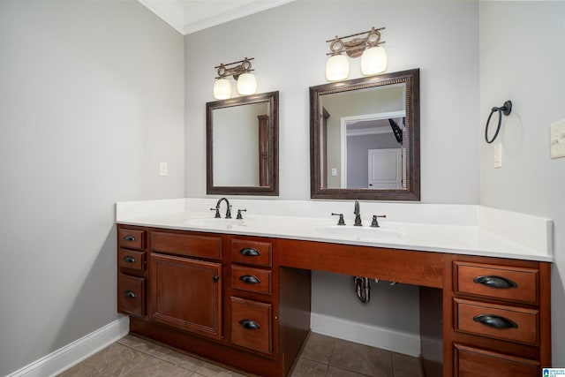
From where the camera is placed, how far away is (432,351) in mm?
1190

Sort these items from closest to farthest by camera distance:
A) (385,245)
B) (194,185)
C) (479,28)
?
(385,245) < (479,28) < (194,185)

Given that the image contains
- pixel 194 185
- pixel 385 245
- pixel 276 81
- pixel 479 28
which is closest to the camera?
pixel 385 245

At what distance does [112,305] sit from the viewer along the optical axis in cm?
171

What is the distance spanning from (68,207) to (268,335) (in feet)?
4.70

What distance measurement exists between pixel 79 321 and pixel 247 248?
1232 mm

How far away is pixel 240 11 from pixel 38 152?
1.75 meters

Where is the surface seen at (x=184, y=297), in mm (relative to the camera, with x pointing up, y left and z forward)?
(-682, 618, 1480)

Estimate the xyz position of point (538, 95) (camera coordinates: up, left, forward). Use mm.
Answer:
(351, -968, 893)

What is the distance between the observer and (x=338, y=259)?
3.81 feet

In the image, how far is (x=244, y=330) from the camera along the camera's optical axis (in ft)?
4.36

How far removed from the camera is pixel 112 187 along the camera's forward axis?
5.56 feet

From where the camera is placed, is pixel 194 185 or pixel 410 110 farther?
pixel 194 185

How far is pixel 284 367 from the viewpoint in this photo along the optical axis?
1.31m

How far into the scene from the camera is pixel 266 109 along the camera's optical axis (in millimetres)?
1886

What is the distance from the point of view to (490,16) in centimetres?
123

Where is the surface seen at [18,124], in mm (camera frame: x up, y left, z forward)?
(334, 1390, 1239)

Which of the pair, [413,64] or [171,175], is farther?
[171,175]

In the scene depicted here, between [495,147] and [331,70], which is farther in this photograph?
[331,70]

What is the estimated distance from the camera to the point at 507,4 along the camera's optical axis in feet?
3.54

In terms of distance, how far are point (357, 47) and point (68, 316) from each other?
99.9 inches

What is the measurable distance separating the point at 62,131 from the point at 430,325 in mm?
2360

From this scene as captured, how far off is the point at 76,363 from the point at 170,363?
586 millimetres
